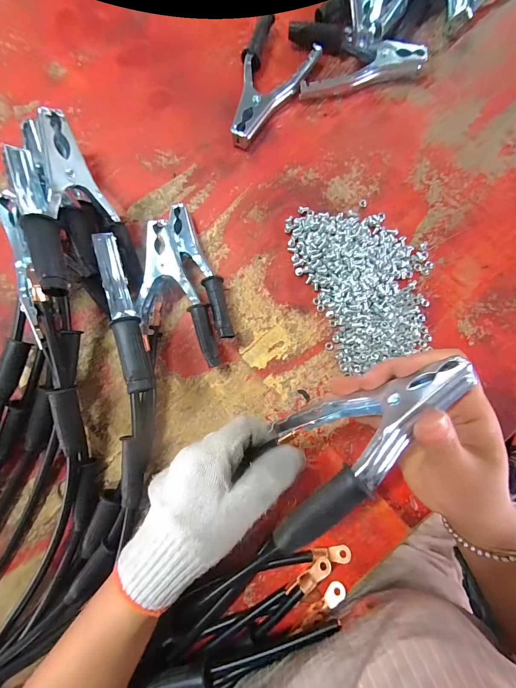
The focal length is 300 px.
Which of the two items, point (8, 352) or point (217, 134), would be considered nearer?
point (8, 352)

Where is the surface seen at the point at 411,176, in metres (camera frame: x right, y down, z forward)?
(0.168, -0.184, 0.333)

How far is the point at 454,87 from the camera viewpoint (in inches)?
13.65

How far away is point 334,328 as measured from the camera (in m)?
0.314

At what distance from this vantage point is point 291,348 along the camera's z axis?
12.38 inches

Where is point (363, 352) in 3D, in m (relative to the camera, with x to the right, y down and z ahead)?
(0.104, 0.009, 0.300)

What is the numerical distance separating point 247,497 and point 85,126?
0.418 m

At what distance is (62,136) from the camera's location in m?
0.244

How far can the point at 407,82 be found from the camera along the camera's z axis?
34.6 cm

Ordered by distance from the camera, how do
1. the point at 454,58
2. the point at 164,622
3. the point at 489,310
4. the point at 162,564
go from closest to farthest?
1. the point at 162,564
2. the point at 164,622
3. the point at 489,310
4. the point at 454,58

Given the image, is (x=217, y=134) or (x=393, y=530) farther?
(x=217, y=134)

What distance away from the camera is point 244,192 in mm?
332

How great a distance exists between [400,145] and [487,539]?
375 millimetres

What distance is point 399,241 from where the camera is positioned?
0.319m

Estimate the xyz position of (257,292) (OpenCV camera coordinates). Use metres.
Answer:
(0.000, -0.054, 0.320)

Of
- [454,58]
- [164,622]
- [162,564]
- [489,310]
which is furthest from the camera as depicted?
[454,58]

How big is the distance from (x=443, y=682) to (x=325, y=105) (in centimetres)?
47.5

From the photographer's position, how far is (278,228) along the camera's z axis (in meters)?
0.326

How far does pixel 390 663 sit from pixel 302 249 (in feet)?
1.016

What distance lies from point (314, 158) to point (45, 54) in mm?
337

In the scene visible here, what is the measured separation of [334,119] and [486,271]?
0.235 m

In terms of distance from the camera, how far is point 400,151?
33.6 centimetres

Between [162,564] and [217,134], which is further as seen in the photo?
[217,134]
